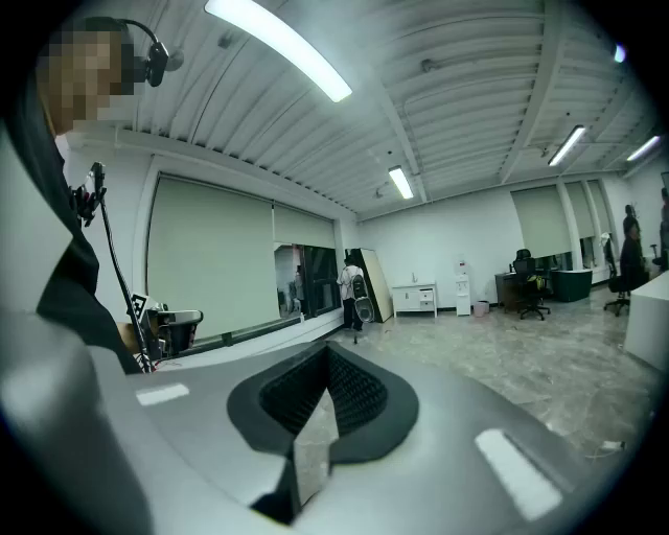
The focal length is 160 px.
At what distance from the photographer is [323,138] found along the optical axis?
175.9 cm

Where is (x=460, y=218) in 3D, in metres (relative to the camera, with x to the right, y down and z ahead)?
(3.184, -1.124, 3.164)

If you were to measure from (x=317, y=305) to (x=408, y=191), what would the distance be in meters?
2.94

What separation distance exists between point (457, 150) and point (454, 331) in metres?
3.08

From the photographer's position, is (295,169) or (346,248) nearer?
(295,169)

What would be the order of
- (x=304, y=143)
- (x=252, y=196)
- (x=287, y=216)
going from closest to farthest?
(x=304, y=143), (x=252, y=196), (x=287, y=216)

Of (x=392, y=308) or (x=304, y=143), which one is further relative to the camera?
(x=392, y=308)

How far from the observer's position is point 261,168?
2.19 metres

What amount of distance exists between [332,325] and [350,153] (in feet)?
10.30

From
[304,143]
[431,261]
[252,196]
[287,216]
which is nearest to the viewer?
[304,143]

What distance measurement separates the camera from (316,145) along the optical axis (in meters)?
1.88

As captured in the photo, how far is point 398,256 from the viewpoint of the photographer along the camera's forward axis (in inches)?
162.74

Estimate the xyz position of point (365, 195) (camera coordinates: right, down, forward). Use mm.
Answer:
(827, -1639, 3546)

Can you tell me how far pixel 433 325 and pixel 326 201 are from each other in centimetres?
352.1

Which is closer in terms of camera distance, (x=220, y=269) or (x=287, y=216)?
(x=220, y=269)

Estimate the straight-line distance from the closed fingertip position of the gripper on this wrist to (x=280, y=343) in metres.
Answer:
2.33

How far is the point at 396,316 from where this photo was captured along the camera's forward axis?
379.1 cm

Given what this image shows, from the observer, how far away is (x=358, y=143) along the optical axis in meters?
1.89

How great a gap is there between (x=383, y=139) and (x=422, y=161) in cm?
99.6

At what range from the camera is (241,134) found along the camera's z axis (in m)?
1.47

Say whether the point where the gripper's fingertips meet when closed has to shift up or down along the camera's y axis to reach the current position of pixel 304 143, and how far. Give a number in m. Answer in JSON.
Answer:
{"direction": "up", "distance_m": 1.688}

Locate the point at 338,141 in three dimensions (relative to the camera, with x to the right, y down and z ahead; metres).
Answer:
(0.104, -1.679, 1.837)

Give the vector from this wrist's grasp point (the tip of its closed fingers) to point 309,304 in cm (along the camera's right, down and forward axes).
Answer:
(-42.4, 78.1, 312.2)

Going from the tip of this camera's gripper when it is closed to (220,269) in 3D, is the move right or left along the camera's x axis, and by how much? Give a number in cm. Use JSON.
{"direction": "left", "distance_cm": 148.6}

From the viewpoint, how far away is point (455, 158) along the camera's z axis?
2069 millimetres

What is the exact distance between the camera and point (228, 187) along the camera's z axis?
201.0 cm

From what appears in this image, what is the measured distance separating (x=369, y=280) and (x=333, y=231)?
1.56 m
